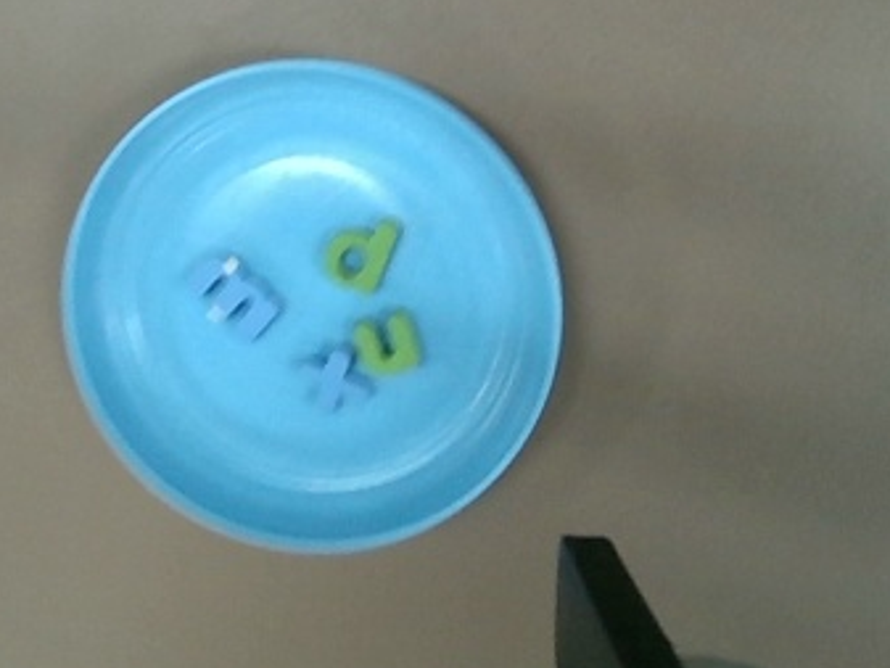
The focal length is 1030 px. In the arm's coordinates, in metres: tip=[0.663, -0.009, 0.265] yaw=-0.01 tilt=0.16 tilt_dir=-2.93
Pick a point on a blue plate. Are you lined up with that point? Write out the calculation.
Blue plate: at (315, 299)
Going straight down, the gripper lands at: (392, 281)
Error right in the image ≈ -0.032 m
Error up in the image ≈ -0.008 m
Image right, in the arm's axes = (cos(yaw), sin(yaw)) = (cos(-0.01), sin(-0.01)) = (1.000, -0.010)
Image up, in the arm's axes = (-sin(yaw), cos(yaw)) = (0.010, 1.000)
Move = error right × image right + error up × image up = -0.032 × (1.000, -0.010) + (-0.008) × (0.010, 1.000) = (-0.032, -0.008) m
Target = tip + move = (0.663, -0.009) + (-0.032, -0.008) = (0.631, -0.017) m
Distance to move = √((-0.032)² + (-0.008)²) = 0.033 m
Lined up (within 0.02 m)? 0.033 ≥ 0.02, so no
